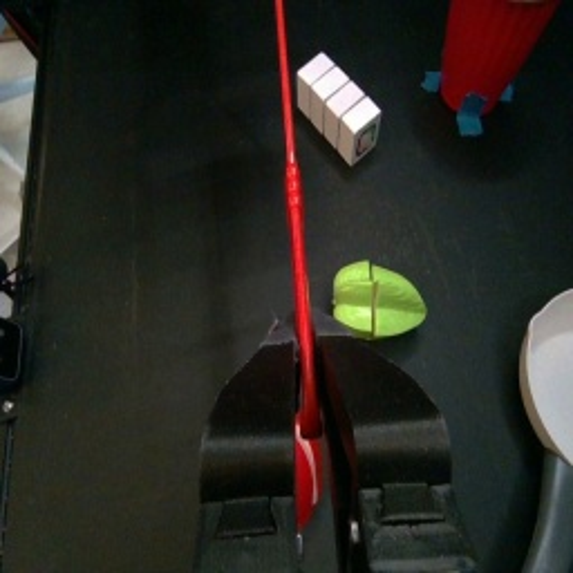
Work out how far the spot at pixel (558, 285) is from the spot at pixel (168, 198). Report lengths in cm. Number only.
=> 39.4
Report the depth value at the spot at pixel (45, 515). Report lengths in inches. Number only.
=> 10.7
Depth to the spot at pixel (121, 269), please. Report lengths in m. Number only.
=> 0.354
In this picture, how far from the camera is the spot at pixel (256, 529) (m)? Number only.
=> 0.068
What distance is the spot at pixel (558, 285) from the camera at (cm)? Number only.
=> 32.3
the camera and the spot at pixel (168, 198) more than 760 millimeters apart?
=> no
